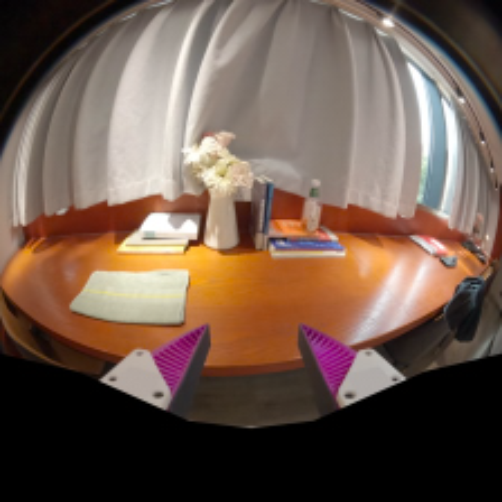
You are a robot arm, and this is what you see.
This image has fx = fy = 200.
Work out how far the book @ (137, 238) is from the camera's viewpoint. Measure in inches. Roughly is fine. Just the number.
26
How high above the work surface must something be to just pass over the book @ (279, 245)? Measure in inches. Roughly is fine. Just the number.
1
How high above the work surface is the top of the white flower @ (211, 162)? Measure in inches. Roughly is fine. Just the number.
15
